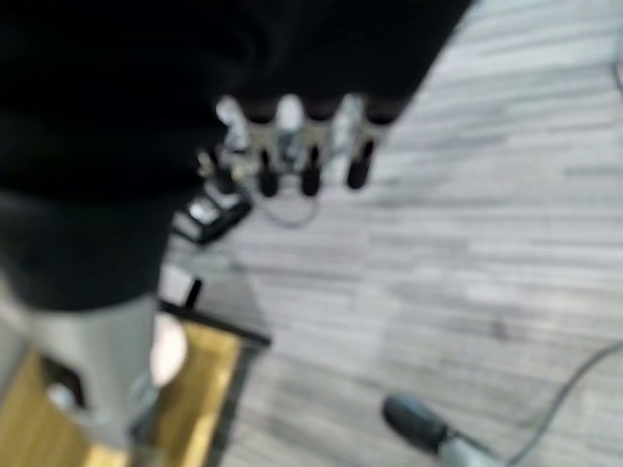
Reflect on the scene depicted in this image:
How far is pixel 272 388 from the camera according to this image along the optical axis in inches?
28.27

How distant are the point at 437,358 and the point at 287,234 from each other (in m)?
0.51

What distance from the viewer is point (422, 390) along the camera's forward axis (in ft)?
1.92

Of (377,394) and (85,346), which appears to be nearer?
(85,346)

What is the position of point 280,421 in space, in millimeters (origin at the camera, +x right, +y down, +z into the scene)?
(-34, 382, 677)

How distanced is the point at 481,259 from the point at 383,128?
61.7 centimetres

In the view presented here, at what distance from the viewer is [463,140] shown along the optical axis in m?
0.79

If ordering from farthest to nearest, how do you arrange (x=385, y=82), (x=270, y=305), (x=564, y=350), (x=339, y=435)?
(x=270, y=305) > (x=339, y=435) > (x=564, y=350) > (x=385, y=82)

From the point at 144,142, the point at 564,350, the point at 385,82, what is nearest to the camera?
the point at 144,142

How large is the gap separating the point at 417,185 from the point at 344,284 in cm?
32.0

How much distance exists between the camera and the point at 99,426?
153 millimetres

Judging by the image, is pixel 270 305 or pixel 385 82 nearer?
pixel 385 82

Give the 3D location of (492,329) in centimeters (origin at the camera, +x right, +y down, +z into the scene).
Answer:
(36.8, 15.3, 58.0)

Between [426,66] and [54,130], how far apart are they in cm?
12.5

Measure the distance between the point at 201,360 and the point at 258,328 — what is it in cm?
17.2

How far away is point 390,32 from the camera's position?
0.09 m

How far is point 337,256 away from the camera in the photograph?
799mm

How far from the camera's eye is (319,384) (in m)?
0.67

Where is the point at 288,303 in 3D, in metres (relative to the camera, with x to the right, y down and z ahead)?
(-0.020, 0.144, 0.800)

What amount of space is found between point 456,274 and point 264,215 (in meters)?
0.59

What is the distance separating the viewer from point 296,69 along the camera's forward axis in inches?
3.56

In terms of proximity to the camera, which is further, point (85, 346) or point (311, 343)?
point (311, 343)

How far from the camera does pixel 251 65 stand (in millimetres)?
74
